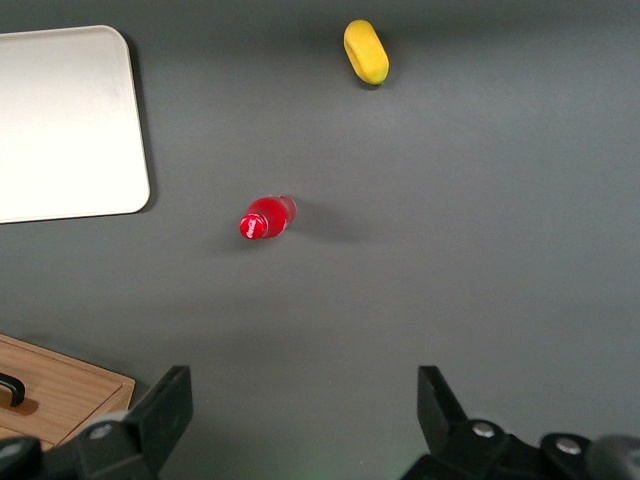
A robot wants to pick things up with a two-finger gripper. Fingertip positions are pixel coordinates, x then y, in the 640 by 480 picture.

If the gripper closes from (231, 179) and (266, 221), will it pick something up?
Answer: No

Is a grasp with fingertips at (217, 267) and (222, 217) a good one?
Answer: No

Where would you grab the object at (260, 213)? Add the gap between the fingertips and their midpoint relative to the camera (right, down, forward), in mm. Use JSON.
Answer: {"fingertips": [[262, 252], [264, 193]], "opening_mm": 77, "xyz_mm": [-79, -23, 499]}

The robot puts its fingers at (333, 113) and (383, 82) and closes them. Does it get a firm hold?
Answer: No

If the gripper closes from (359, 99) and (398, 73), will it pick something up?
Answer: No

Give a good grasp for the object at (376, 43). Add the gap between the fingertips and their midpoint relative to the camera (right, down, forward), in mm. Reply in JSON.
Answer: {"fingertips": [[344, 66], [385, 43]], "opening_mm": 64, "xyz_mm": [56, -258, 531]}

